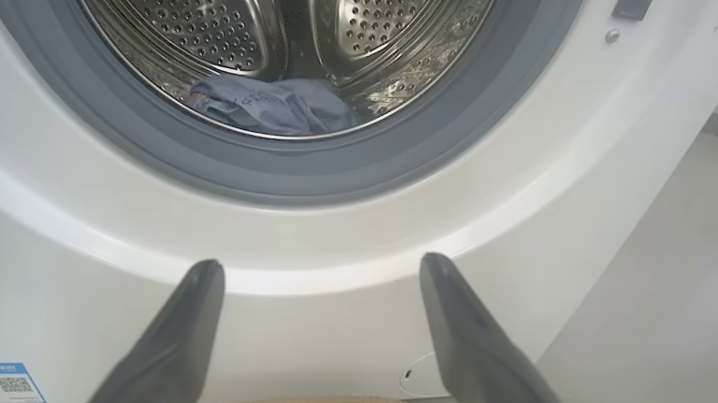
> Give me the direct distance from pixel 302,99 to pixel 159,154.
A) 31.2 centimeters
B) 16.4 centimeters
B) 16.4 centimeters
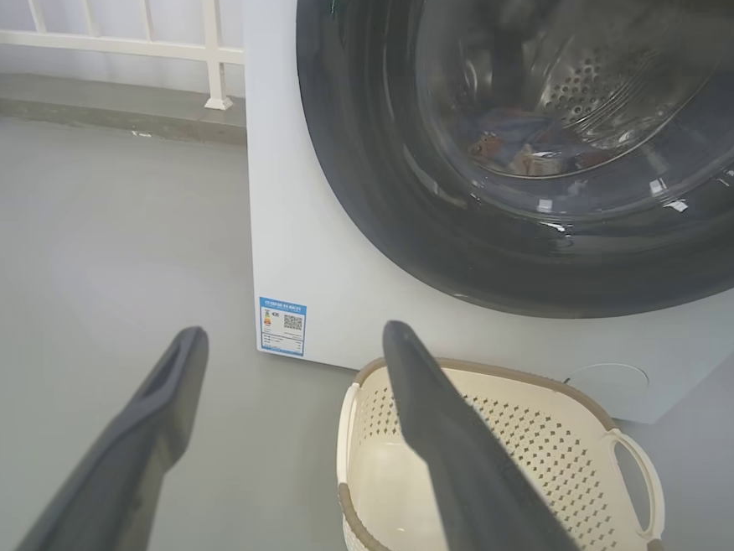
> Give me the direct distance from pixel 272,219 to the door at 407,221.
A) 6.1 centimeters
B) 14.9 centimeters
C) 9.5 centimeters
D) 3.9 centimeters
B) 14.9 centimeters
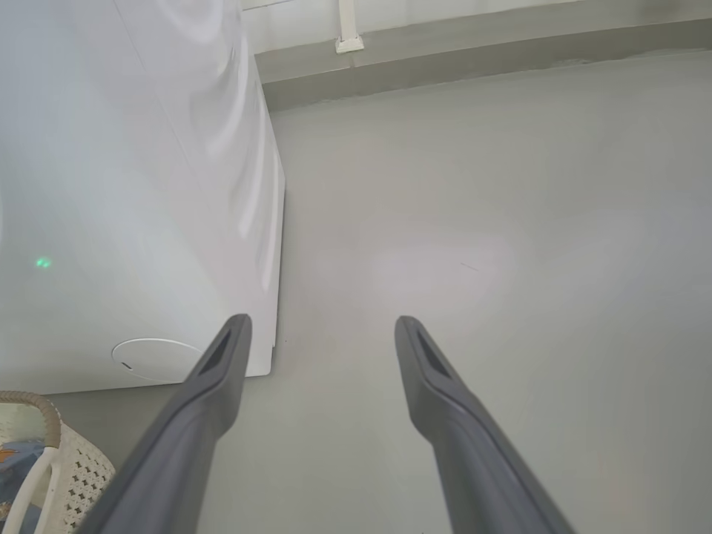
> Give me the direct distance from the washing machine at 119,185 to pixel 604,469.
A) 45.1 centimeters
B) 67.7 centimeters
A) 45.1 centimeters
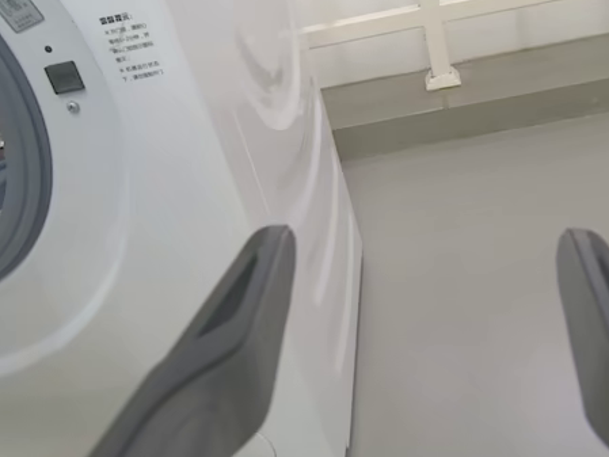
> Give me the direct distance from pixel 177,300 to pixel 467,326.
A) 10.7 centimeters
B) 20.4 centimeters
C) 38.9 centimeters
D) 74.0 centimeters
C) 38.9 centimeters
